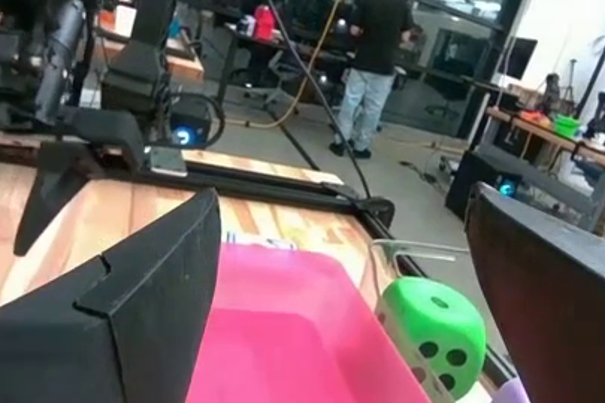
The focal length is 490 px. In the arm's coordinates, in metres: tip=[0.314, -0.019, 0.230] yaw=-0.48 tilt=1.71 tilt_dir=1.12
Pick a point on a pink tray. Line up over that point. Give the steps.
Pink tray: pixel (299, 351)
Where the gripper would land: below the image
Gap right in the image ≈ 0.045 m
Gap up in the image ≈ 0.279 m
Image right, in the arm's axes = (cos(yaw), sin(yaw)) = (cos(-0.48), sin(-0.48)) = (0.887, -0.462)
Image up, in the arm's axes = (-sin(yaw), cos(yaw)) = (0.462, 0.887)
Move = gap right × image right + gap up × image up = 0.045 × (0.887, -0.462) + 0.279 × (0.462, 0.887) = (0.169, 0.227) m
New position = tip + move = (0.314, -0.019) + (0.169, 0.227) = (0.483, 0.208) m
Distance to move = √(0.169² + 0.227²) = 0.283 m
Lined up before moving (within 0.02 m)? 0.283 ≥ 0.02, so no
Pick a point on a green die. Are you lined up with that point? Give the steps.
Green die: pixel (435, 326)
Where the gripper would land: below the image
Gap right in the image ≈ 0.142 m
Gap up in the image ≈ 0.251 m
Image right, in the arm's axes = (cos(yaw), sin(yaw)) = (cos(-0.48), sin(-0.48)) = (0.887, -0.462)
Image up, in the arm's axes = (-sin(yaw), cos(yaw)) = (0.462, 0.887)
Move = gap right × image right + gap up × image up = 0.142 × (0.887, -0.462) + 0.251 × (0.462, 0.887) = (0.242, 0.157) m
New position = tip + move = (0.314, -0.019) + (0.242, 0.157) = (0.556, 0.138) m
Distance to move = √(0.242² + 0.157²) = 0.288 m
Lined up (within 0.02 m)? 0.288 ≥ 0.02, so no
